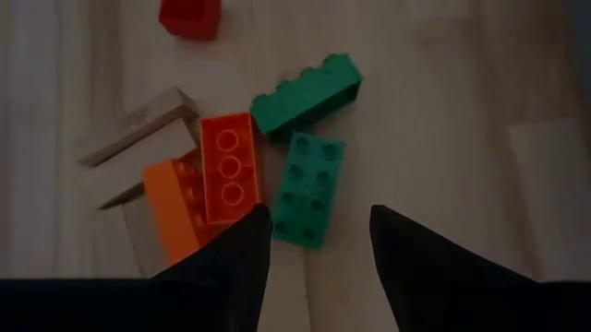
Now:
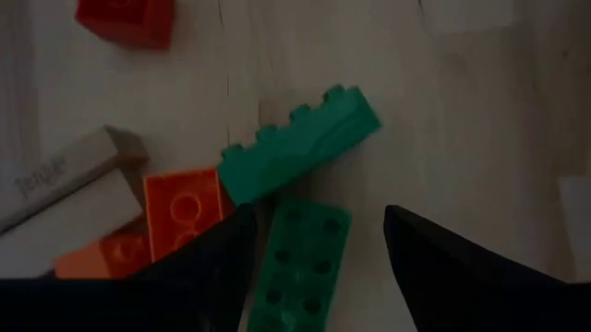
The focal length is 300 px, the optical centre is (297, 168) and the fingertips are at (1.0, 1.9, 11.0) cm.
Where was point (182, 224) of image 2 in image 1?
[225, 151]
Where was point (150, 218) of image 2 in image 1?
[203, 148]
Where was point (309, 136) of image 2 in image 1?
[312, 85]
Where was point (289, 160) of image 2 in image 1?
[298, 101]
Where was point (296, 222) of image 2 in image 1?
[305, 146]
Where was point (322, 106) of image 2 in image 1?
[321, 67]
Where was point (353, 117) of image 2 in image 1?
[342, 73]
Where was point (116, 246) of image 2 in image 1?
[181, 165]
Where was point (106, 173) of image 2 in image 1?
[172, 121]
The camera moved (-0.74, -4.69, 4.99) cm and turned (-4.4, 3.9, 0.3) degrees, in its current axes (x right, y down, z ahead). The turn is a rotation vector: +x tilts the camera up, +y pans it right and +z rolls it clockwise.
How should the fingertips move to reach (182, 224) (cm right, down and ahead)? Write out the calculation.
Match in image 1: (225, 151)
Lens distortion: small
Corrected for the turn = (225, 151) rotated by (4.4, -3.9, -0.3) degrees = (202, 128)
Parallax in y = 128 - 224 = -96 px
Pixels from centre = 128 - 168 = -40 px
Depth = (focal length × move down - pixels from centre × move ahead) / parallax = (300 × (-4.69) - (-40) × 4.99) / (-96) = (-1407 - (-199.6)) / (-96) = -1207.4 / (-96) = 12.6 cm
Right of the camera = (x - centre x) × depth / focal length = (182 - 297) × 12.6 / 300 = -4.8 cm
Down from the camera = (y - centre y) × depth / focal length = (224 - 168) × 12.6 / 300 = 2.4 cm
Offset = (right, down, depth) - fingertips = (-4.8, 2.4, 12.6) - (1.0, 1.9, 11.0) = (-5.8, 0.5, 1.6) cm
If I closed now, would that point be between the fingertips? no
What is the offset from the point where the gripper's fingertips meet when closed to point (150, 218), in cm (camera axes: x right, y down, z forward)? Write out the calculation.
Match in image 1: (203, 148)
Lens distortion: small
Corrected for the turn = (203, 148) rotated by (4.4, -3.9, -0.3) degrees = (179, 124)
Parallax in y = 124 - 218 = -94 px
Pixels from centre = 124 - 168 = -44 px
Depth = (focal length × move down - pixels from centre × move ahead) / parallax = (300 × (-4.69) - (-44) × 4.99) / (-94) = (-1407 - (-219.56)) / (-94) = -1187.44 / (-94) = 12.6 cm
Right of the camera = (x - centre x) × depth / focal length = (150 - 297) × 12.6 / 300 = -6.2 cm
Down from the camera = (y - centre y) × depth / focal length = (218 - 168) × 12.6 / 300 = 2.1 cm
Offset = (right, down, depth) - fingertips = (-6.2, 2.1, 12.6) - (1.0, 1.9, 11.0) = (-7.2, 0.2, 1.6) cm
If I closed now, would that point be between the fingertips? no
